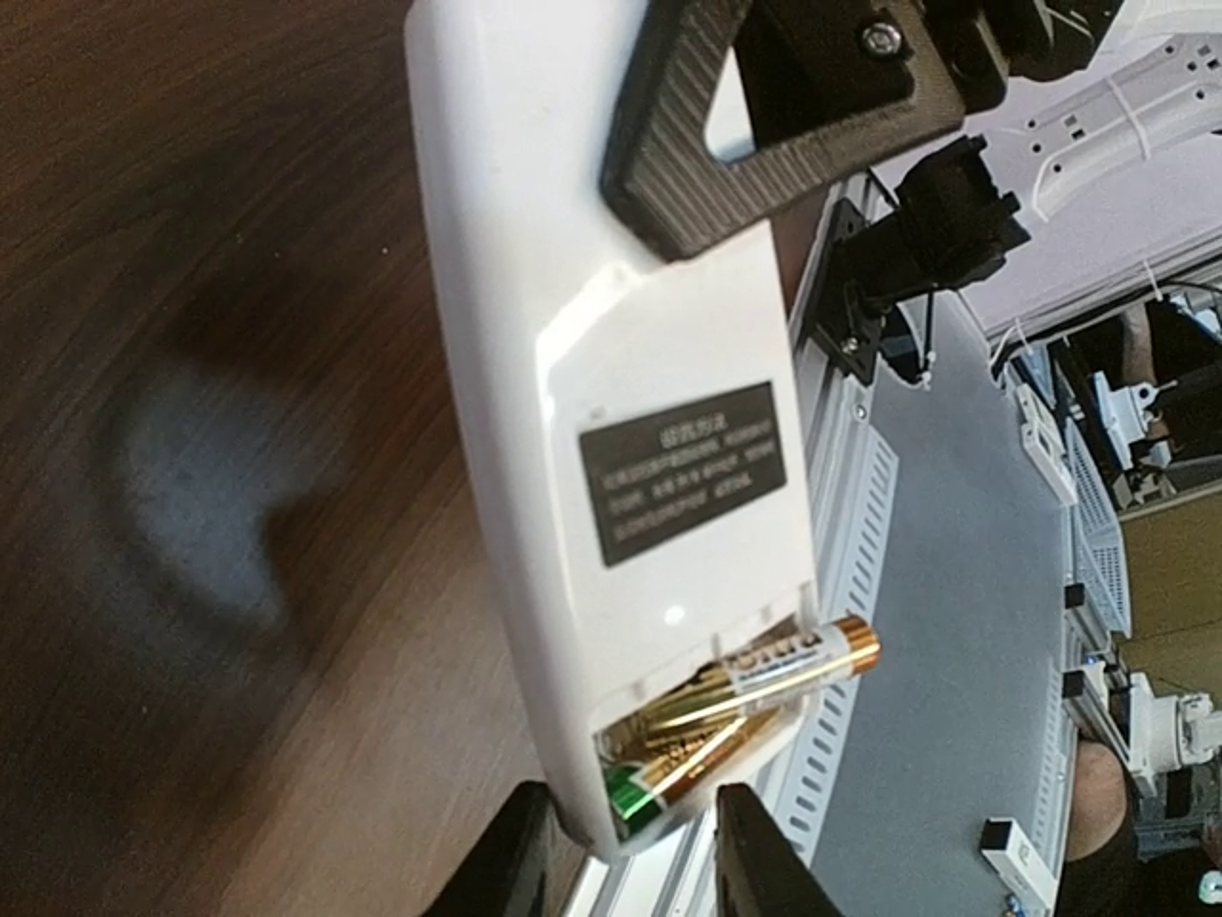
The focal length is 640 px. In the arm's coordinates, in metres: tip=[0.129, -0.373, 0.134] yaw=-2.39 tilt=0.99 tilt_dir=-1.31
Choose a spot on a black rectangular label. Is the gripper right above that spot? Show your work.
Black rectangular label: at (673, 469)
Going straight down, the gripper lands at: (634, 810)
Offset right in the picture: about -0.014 m (as if seen from straight overhead; perspective puts the point's pixel right of the landing spot)
Offset up in the picture: about 0.046 m
Picture right, in the arm's axes = (cos(yaw), sin(yaw)) = (cos(-2.39), sin(-2.39)) = (-0.731, -0.683)
Picture up, in the arm's axes = (-sin(yaw), cos(yaw)) = (0.683, -0.731)
Move = offset right * picture right + offset up * picture up = -0.014 * (-0.731, -0.683) + 0.046 * (0.683, -0.731) = (0.042, -0.024) m
Goal = tip + move = (0.129, -0.373) + (0.042, -0.024) = (0.171, -0.397) m
Length of the move = sqrt(0.042^2 + (-0.024)^2) = 0.048 m
Lined up (within 0.02 m)? 0.048 >= 0.02, so no
